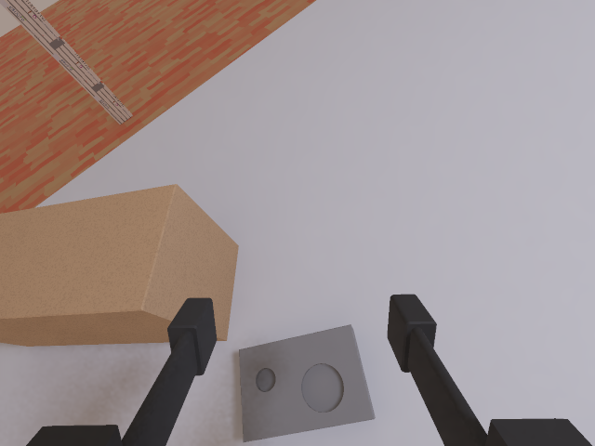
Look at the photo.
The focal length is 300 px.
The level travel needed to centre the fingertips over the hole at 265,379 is 2 in.
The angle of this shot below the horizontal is 56 degrees.
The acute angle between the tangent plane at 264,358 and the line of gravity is 90 degrees.
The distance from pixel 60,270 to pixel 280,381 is 6 in.
